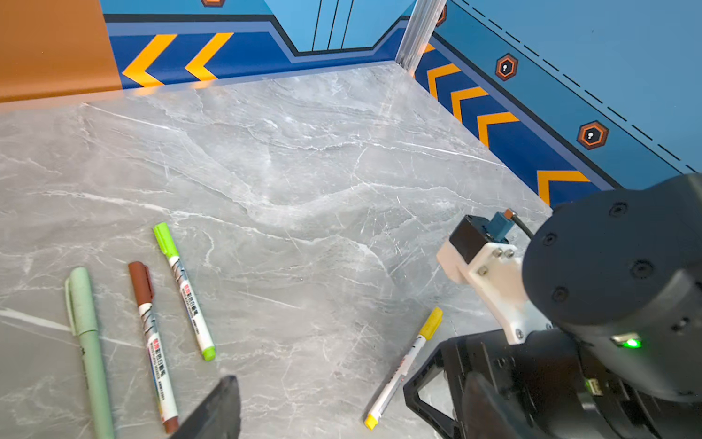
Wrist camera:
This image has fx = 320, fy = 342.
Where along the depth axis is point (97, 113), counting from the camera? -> around 39.1cm
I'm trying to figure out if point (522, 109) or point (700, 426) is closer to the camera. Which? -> point (700, 426)
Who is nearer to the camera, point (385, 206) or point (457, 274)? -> point (457, 274)
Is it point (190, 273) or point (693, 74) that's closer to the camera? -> point (190, 273)
